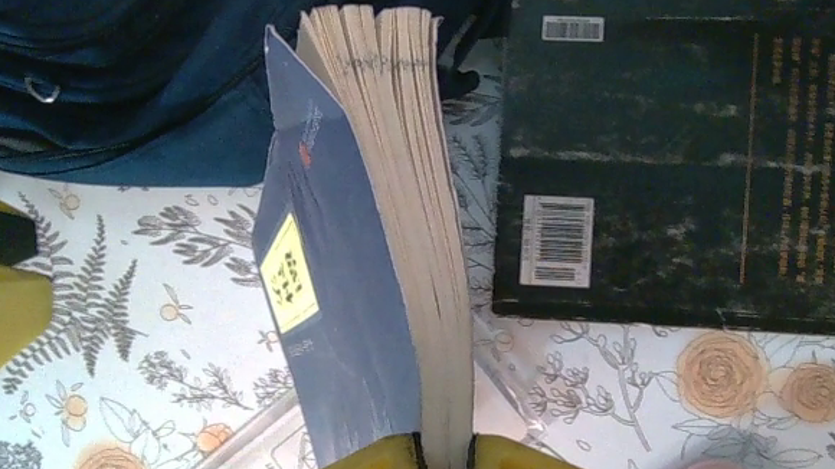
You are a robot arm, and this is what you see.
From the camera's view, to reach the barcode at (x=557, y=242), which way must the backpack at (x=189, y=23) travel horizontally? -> right
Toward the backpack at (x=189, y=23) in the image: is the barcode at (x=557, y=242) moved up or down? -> up
